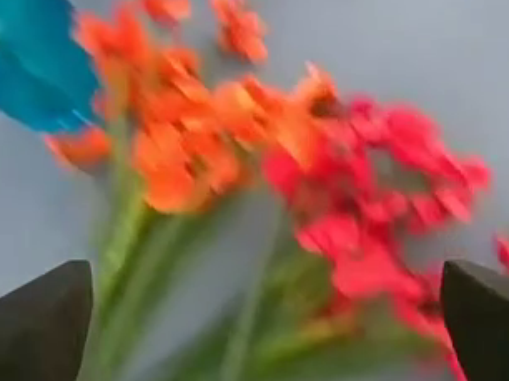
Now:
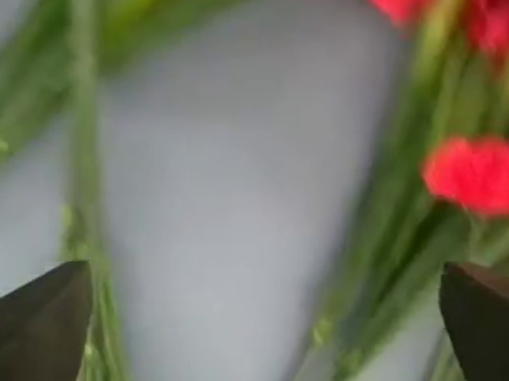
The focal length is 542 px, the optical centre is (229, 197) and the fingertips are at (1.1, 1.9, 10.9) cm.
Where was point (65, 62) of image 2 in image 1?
out of view
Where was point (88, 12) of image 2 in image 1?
[240, 355]
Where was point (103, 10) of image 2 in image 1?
[251, 355]
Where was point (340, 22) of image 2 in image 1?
out of view
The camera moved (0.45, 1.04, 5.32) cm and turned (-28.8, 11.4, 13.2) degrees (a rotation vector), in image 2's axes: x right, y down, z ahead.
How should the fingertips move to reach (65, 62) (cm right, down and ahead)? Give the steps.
In image 1: out of view, so can't triangulate
Estimated depth ≈ 16.4 cm
Right of the camera = (x - centre x) · depth / focal length = (65 - 229) · 16.4 / 542 = -5.0 cm
Down from the camera = (y - centre y) · depth / focal length = (62 - 197) · 16.4 / 542 = -4.1 cm
Offset = (right, down, depth) - fingertips = (-5.0, -4.1, 16.4) - (1.1, 1.9, 10.9) = (-6.1, -6.0, 5.5) cm
If I closed now, would that point be between the fingertips? no
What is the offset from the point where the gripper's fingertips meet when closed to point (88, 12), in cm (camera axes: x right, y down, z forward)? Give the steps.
In image 1: (240, 355)
Lens distortion: small
With the camera's turn undone = (240, 355) rotated by (28.8, -11.4, -13.2) degrees = (134, 84)
Shift in y = 84 - 12 = 72 px
Pixels from centre = 84 - 197 = -113 px
Depth = (focal length · move down - pixels from centre · move ahead) / shift = (542 · 1.04 - (-113) · 5.32) / 72 = (563.68 - (-601.16)) / 72 = 1164.84 / 72 = 16.2 cm
Right of the camera = (x - centre x) · depth / focal length = (88 - 229) · 16.2 / 542 = -4.2 cm
Down from the camera = (y - centre y) · depth / focal length = (12 - 197) · 16.2 / 542 = -5.5 cm
Offset = (right, down, depth) - fingertips = (-4.2, -5.5, 16.2) - (1.1, 1.9, 10.9) = (-5.3, -7.4, 5.3) cm
If I closed now, would that point be between the fingertips? no
